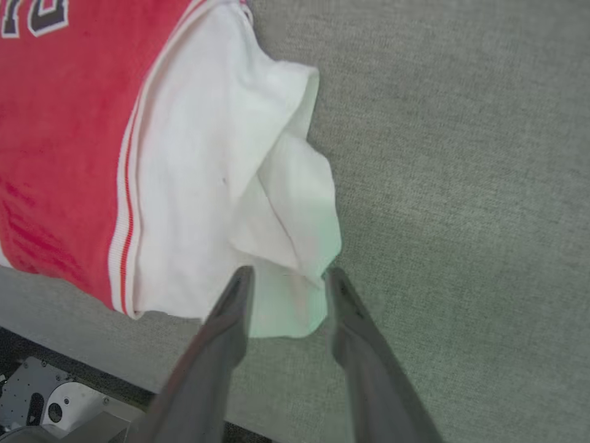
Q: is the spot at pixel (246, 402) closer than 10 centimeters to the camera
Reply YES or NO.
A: NO.
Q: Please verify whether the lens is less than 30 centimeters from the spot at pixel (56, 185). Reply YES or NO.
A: YES.
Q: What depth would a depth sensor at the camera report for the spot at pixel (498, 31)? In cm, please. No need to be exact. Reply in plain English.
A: The spot at pixel (498, 31) sits about 13 centimeters away.
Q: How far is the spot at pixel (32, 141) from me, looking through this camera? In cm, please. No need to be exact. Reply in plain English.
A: That's 14 centimeters.
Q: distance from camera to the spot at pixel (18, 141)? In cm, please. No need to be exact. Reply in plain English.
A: Roughly 15 centimeters.
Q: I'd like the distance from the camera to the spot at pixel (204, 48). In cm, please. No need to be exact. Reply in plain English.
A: It's about 12 centimeters away.
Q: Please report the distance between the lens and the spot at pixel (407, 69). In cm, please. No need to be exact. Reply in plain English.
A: 14 centimeters, roughly.
